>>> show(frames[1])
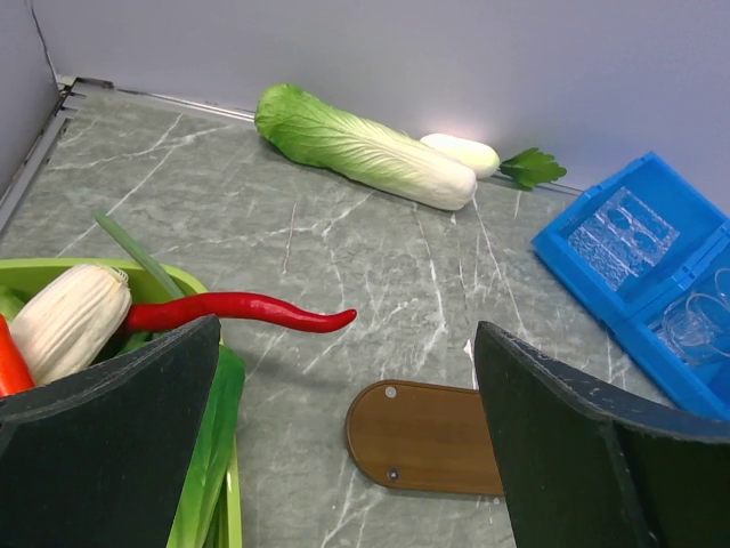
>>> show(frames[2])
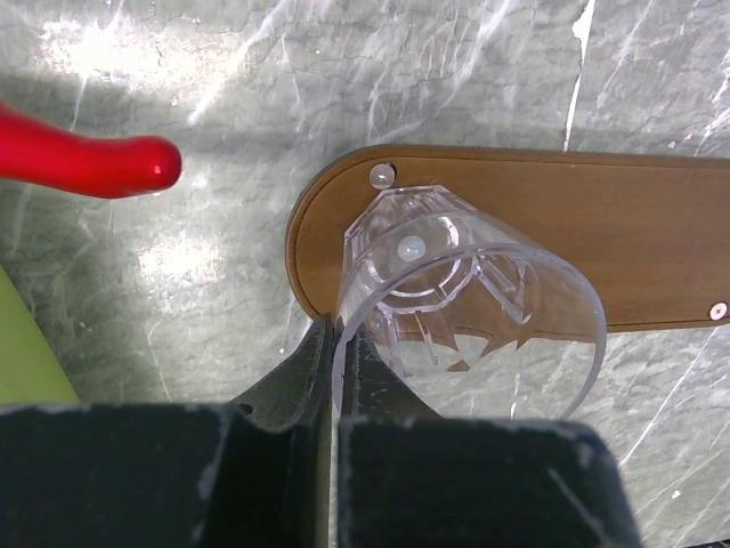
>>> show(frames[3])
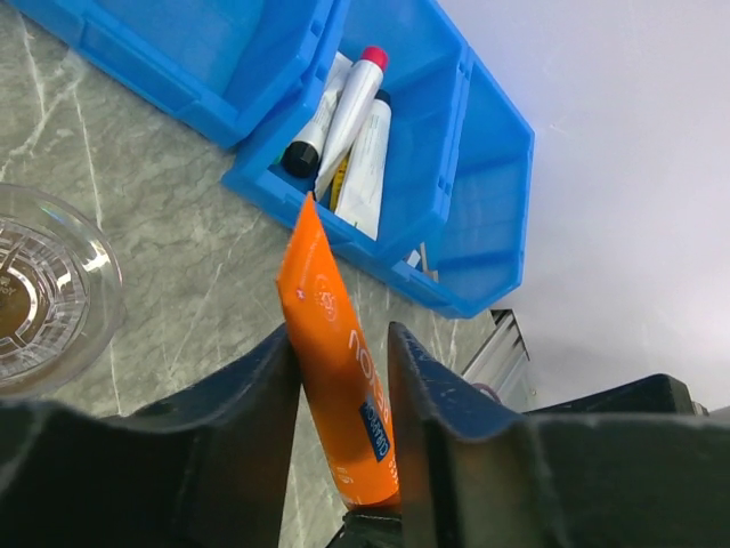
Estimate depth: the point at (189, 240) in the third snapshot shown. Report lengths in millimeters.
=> Its depth is about 339 mm.
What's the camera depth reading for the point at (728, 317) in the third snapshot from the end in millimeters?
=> It's 589 mm away.
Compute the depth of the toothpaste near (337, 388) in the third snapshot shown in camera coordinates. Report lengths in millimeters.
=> 136 mm.
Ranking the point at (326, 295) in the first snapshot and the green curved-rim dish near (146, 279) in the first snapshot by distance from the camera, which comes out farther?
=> the point at (326, 295) in the first snapshot
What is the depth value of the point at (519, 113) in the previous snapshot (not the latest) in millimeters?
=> Roughly 230 mm from the viewpoint.
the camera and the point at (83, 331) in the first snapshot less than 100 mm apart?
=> no
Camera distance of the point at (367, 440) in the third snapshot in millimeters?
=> Maybe 151 mm.
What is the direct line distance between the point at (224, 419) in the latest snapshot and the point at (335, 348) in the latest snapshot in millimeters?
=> That's roughly 62 mm.
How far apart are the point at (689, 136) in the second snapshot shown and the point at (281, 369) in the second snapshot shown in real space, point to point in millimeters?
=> Approximately 279 mm.
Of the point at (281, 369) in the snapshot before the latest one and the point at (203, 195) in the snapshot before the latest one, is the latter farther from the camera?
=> yes
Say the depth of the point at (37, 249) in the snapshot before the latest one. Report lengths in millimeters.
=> The point at (37, 249) in the snapshot before the latest one sits about 207 mm away.
